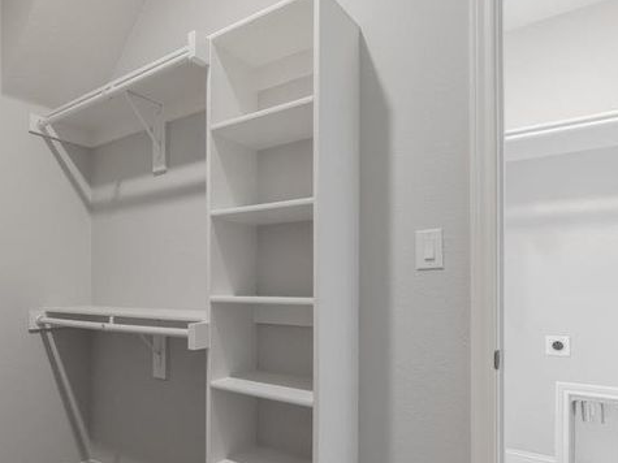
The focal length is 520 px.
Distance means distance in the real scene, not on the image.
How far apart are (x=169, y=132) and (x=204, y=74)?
1.24 feet

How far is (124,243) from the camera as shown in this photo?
8.04 feet

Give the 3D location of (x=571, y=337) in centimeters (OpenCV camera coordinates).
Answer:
(138, 58, 290)

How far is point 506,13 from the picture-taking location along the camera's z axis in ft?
10.2

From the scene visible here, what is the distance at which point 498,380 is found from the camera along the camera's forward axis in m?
1.52

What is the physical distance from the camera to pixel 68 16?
89.8 inches

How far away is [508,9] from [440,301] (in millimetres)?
2116

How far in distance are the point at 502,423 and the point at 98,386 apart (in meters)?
1.92

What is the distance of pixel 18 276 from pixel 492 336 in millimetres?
2013

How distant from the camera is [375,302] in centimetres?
170

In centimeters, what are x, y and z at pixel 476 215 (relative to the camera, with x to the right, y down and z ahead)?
(47, -4, 156)

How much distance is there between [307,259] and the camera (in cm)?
185

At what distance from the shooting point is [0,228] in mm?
2222

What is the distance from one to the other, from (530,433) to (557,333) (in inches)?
23.0

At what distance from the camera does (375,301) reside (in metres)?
1.70

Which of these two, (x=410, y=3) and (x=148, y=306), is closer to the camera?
(x=410, y=3)

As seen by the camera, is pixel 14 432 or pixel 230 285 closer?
pixel 230 285

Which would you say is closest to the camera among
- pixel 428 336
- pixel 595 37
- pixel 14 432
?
pixel 428 336

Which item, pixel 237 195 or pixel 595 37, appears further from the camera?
pixel 595 37

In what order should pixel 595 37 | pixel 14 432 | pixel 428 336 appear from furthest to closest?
pixel 595 37, pixel 14 432, pixel 428 336

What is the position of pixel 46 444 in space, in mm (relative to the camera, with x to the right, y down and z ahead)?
(-1273, 1028, 2281)

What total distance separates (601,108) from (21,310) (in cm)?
303

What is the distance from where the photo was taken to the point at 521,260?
10.1 feet
